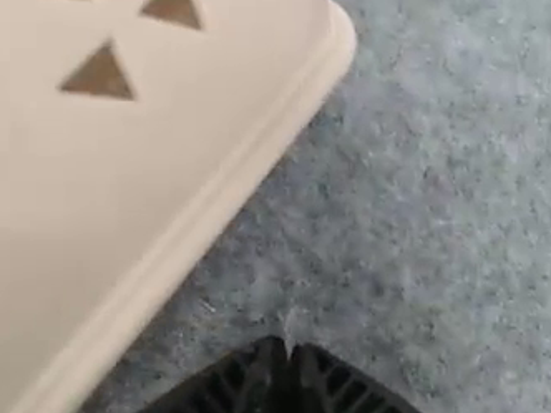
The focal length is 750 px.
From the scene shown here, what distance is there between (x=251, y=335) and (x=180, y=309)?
0.017 metres

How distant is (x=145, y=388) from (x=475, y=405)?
0.270ft

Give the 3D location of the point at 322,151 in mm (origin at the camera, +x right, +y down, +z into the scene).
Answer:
(12, -14, 190)

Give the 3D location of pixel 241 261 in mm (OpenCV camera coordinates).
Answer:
(-8, 13, 174)

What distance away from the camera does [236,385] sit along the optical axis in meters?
0.119

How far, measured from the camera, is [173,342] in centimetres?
16.3

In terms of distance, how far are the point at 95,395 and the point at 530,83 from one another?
0.154m

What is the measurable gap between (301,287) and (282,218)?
1.8 centimetres

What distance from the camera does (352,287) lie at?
0.182 m

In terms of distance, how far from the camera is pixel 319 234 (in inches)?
7.21

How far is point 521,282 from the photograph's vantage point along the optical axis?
0.658ft

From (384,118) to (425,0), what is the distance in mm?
44

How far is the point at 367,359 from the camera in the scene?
0.177 m

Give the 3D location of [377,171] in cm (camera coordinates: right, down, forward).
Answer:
(2.7, -0.9, 19.5)

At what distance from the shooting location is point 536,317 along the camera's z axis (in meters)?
0.199

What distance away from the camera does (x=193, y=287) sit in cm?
16.8

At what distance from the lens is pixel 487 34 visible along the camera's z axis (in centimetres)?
22.5

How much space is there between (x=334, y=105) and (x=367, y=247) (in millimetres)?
39
